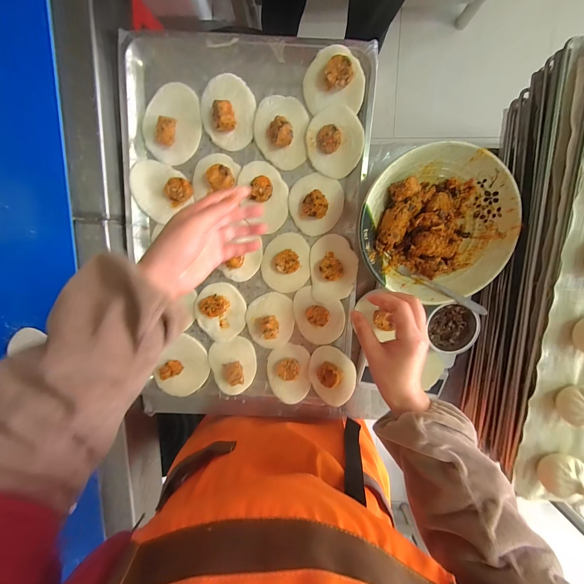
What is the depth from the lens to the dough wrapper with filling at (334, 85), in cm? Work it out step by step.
Edges: (344, 46), (313, 116)
Real size across the line of sight ≈ 11.6 cm
Size in the image = √((344 − 313)² + (116 − 46)²) = 77 px
Focal length ≈ 260 px
Depth = focal length × real size ÷ size in the image = 260 × 11.6 ÷ 77 = 39.2 cm
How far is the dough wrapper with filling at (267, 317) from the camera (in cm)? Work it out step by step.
Edges: (270, 291), (270, 349)
Real size across the line of sight ≈ 10.2 cm
Size in the image = 349 − 291 = 58 px
Depth = focal length × real size ÷ size in the image = 260 × 10.2 ÷ 58 = 45.7 cm
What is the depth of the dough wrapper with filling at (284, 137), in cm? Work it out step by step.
Edges: (281, 95), (281, 170)
Real size across the line of sight ≈ 11.7 cm
Size in the image = 170 − 95 = 75 px
Depth = focal length × real size ÷ size in the image = 260 × 11.7 ÷ 75 = 40.6 cm
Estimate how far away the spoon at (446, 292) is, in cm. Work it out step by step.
Edges: (398, 267), (487, 313)
Real size across the line of sight ≈ 15.3 cm
Size in the image = √((487 − 398)² + (313 − 267)²) = 100 px
Depth = focal length × real size ÷ size in the image = 260 × 15.3 ÷ 100 = 39.8 cm
